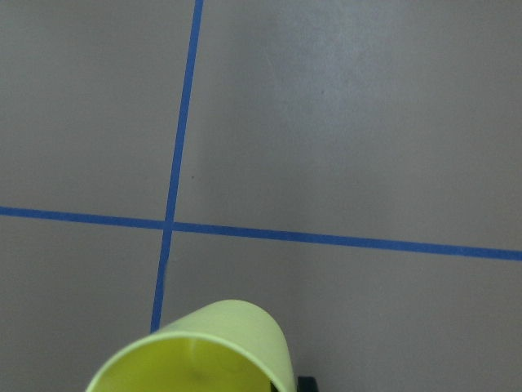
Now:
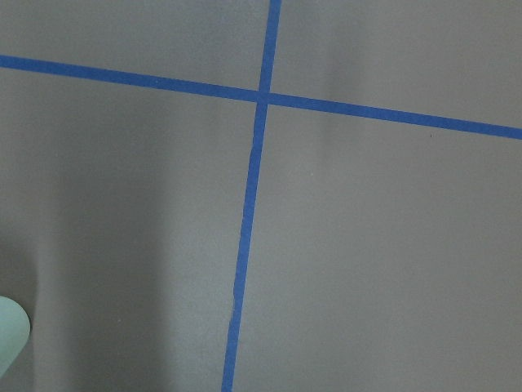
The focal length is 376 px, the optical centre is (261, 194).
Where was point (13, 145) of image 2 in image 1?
[342, 307]
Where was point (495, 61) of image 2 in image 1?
out of view
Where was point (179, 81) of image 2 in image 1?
[477, 248]
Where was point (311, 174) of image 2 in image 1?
out of view
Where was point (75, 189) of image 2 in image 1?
[394, 345]
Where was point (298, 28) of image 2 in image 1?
out of view
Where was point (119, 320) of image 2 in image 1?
out of view
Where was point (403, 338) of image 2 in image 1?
out of view
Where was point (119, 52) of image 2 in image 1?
[425, 228]
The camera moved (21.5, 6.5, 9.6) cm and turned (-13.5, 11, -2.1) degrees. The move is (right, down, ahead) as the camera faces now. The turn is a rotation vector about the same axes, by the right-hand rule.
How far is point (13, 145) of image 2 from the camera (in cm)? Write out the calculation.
In image 1: (342, 307)
Lens distortion: small
Corrected for the turn = (342, 307) rotated by (13.5, -11, 2.1) degrees = (264, 215)
Disparity in x = 264 - 13 = 251 px
Pixels from centre = 264 - 261 = 3 px
Depth = (focal length * move right - pixels from centre * move ahead) / disparity = (376 * 21.5 - 3 * 9.6) / 251 = (8084 - 28.8) / 251 = 8055.2 / 251 = 32.1 cm
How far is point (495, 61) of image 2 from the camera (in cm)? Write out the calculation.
In image 1: out of view, so can't triangulate
Depth by eye ~ 35.7 cm
